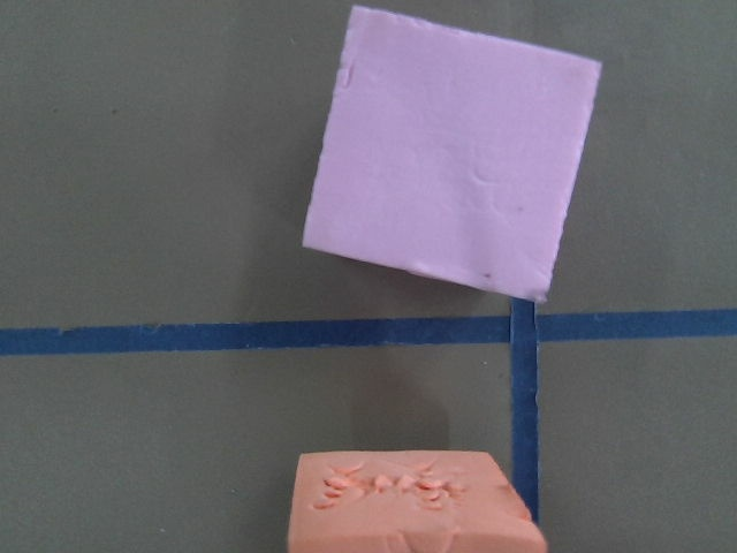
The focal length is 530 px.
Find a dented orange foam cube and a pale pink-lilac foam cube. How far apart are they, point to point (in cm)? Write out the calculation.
Dented orange foam cube: pixel (359, 501), depth ~ 13.3 cm
Pale pink-lilac foam cube: pixel (456, 129), depth ~ 12.9 cm
Gap across the image ~ 9.5 cm
Depth gap = 13.3 - 12.9 = 0.4 cm
Straight-line distance = sqrt(gap across the image**2 + depth gap**2) = sqrt(9.5**2 + 0.4**2) = 9.5 cm
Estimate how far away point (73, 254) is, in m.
0.19
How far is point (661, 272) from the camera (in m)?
0.19
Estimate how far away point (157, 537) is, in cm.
19.7
